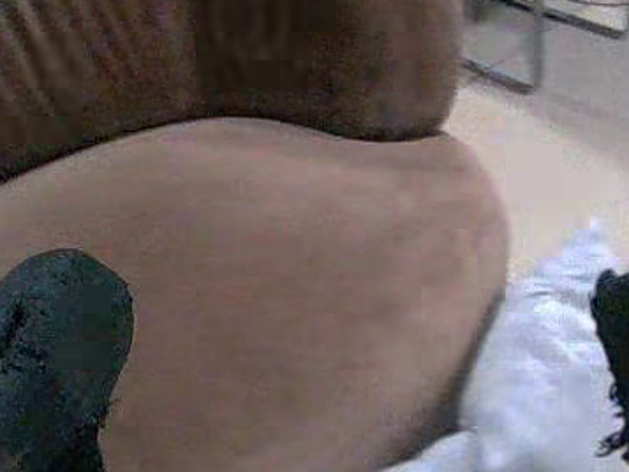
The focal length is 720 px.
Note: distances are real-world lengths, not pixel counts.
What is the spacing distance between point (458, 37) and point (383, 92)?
100mm

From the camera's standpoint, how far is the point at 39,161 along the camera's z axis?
2.725 feet

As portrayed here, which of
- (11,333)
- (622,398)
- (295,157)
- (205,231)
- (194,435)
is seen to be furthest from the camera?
(295,157)

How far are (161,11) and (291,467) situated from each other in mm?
544

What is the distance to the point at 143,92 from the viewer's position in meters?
0.855

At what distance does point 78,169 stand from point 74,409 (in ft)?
2.554

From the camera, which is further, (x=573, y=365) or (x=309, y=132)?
(x=309, y=132)

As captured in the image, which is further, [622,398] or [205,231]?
[205,231]

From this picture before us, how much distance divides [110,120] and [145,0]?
146 mm

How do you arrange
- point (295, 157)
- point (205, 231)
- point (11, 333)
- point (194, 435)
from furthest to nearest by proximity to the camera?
1. point (295, 157)
2. point (205, 231)
3. point (194, 435)
4. point (11, 333)

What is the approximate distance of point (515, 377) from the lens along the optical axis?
563 millimetres

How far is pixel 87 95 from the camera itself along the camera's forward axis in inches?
32.55

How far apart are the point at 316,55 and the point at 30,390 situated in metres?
0.761

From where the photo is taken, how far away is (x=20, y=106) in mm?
795

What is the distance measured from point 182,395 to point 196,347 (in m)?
0.042

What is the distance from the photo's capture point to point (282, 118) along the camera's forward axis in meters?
0.879

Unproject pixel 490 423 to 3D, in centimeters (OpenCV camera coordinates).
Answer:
(13.1, 14.1, 54.3)

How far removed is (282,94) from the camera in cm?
85.5

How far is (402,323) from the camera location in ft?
1.969

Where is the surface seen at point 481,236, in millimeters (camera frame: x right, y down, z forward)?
(160, 1, 695)

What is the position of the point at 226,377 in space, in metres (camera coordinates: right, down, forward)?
(-0.068, 0.108, 0.549)

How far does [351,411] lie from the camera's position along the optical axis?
553 mm

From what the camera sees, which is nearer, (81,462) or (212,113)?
(81,462)
